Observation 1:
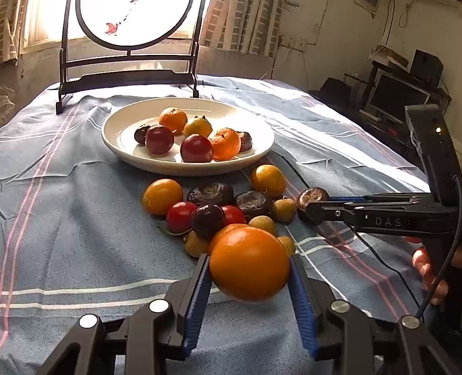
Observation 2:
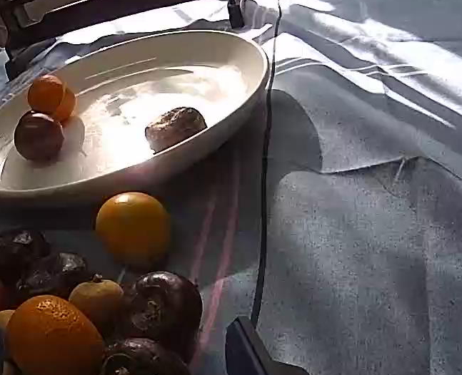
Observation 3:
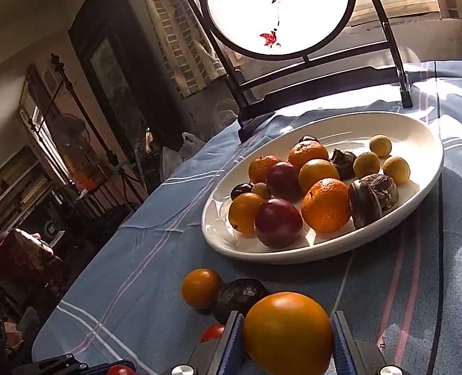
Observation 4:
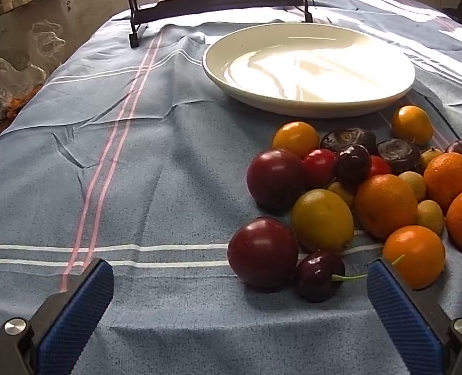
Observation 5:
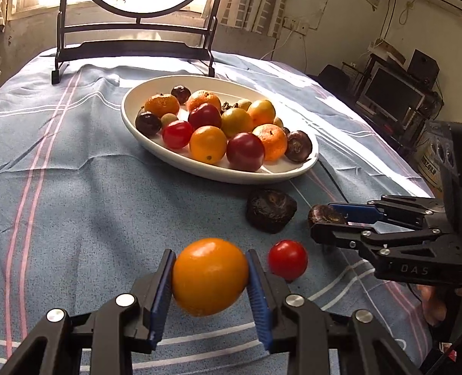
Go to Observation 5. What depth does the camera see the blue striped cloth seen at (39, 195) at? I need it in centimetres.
About 15.7 centimetres.
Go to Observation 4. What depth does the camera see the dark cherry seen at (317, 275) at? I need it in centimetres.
About 15.3 centimetres.
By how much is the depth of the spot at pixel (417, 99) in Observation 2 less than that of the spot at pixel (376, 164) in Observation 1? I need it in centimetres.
12.9 centimetres.
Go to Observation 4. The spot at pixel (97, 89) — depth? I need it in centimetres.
About 38.1 centimetres.
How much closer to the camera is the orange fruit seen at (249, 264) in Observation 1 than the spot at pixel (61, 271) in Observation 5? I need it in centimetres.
2.1 centimetres.
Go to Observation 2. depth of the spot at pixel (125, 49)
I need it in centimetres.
About 43.3 centimetres.
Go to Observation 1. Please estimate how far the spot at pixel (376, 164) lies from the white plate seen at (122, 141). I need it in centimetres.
About 47.4 centimetres.
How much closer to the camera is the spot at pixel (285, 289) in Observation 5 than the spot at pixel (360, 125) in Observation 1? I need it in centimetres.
102.1 centimetres.
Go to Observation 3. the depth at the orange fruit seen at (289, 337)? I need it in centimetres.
About 9.4 centimetres.
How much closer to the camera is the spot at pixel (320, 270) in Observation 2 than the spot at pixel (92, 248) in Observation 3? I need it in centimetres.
283.6 centimetres.
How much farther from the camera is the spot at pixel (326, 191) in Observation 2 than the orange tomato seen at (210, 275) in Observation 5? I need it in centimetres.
14.2 centimetres.
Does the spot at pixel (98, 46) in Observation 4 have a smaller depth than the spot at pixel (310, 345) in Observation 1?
No.
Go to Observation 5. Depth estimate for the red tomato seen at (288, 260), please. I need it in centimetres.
About 16.1 centimetres.
